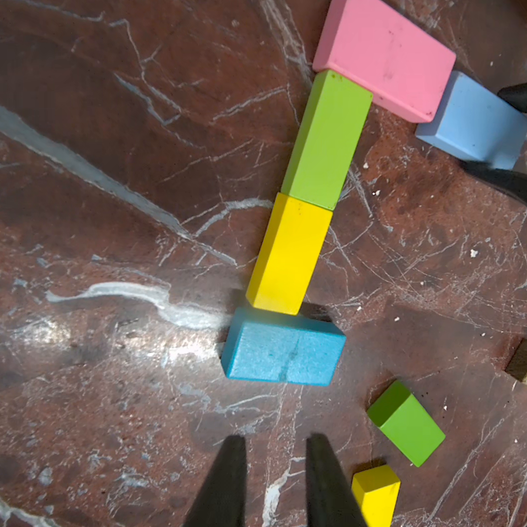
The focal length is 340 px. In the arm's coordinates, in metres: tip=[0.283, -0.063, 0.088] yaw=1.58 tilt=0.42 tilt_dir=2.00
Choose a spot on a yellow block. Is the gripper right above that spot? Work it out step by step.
Yellow block: at (296, 229)
Going straight down, the gripper lands at: (216, 324)
Offset right in the picture ~ 0.035 m
Offset up in the picture ~ 0.045 m
Picture right, in the arm's axes = (cos(yaw), sin(yaw)) = (cos(1.58), sin(1.58)) = (-0.009, 1.000)
Picture up, in the arm's axes = (-sin(yaw), cos(yaw)) = (-1.000, -0.009)
Move = offset right * picture right + offset up * picture up = 0.035 * (-0.009, 1.000) + 0.045 * (-1.000, -0.009) = (-0.045, 0.035) m
New position = tip + move = (0.283, -0.063) + (-0.045, 0.035) = (0.238, -0.028) m
Length of the move = sqrt((-0.045)**2 + 0.035**2) = 0.057 m
Lined up (within 0.02 m)? 0.057 >= 0.02, so no
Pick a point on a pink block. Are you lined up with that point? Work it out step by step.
Pink block: at (373, 45)
Going straight down, the gripper lands at: (216, 324)
Offset right in the picture ~ 0.067 m
Offset up in the picture ~ 0.115 m
Picture right, in the arm's axes = (cos(yaw), sin(yaw)) = (cos(1.58), sin(1.58)) = (-0.009, 1.000)
Picture up, in the arm's axes = (-sin(yaw), cos(yaw)) = (-1.000, -0.009)
Move = offset right * picture right + offset up * picture up = 0.067 * (-0.009, 1.000) + 0.115 * (-1.000, -0.009) = (-0.116, 0.066) m
New position = tip + move = (0.283, -0.063) + (-0.116, 0.066) = (0.167, 0.003) m
Length of the move = sqrt((-0.116)**2 + 0.066**2) = 0.133 m
Lined up (within 0.02 m)? 0.133 >= 0.02, so no
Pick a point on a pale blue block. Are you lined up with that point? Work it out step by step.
Pale blue block: at (476, 129)
Going straight down, the gripper lands at: (216, 324)
Offset right in the picture ~ 0.131 m
Offset up in the picture ~ 0.087 m
Picture right, in the arm's axes = (cos(yaw), sin(yaw)) = (cos(1.58), sin(1.58)) = (-0.009, 1.000)
Picture up, in the arm's axes = (-sin(yaw), cos(yaw)) = (-1.000, -0.009)
Move = offset right * picture right + offset up * picture up = 0.131 * (-0.009, 1.000) + 0.087 * (-1.000, -0.009) = (-0.088, 0.130) m
New position = tip + move = (0.283, -0.063) + (-0.088, 0.130) = (0.195, 0.067) m
Length of the move = sqrt((-0.088)**2 + 0.130**2) = 0.157 m
Lined up (within 0.02 m)? 0.157 >= 0.02, so no
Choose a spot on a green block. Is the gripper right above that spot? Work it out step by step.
Green block: at (340, 102)
Going straight down, the gripper lands at: (216, 324)
Offset right in the picture ~ 0.054 m
Offset up in the picture ~ 0.096 m
Picture right, in the arm's axes = (cos(yaw), sin(yaw)) = (cos(1.58), sin(1.58)) = (-0.009, 1.000)
Picture up, in the arm's axes = (-sin(yaw), cos(yaw)) = (-1.000, -0.009)
Move = offset right * picture right + offset up * picture up = 0.054 * (-0.009, 1.000) + 0.096 * (-1.000, -0.009) = (-0.096, 0.053) m
New position = tip + move = (0.283, -0.063) + (-0.096, 0.053) = (0.187, -0.010) m
Length of the move = sqrt((-0.096)**2 + 0.053**2) = 0.110 m
Lined up (within 0.02 m)? 0.110 >= 0.02, so no
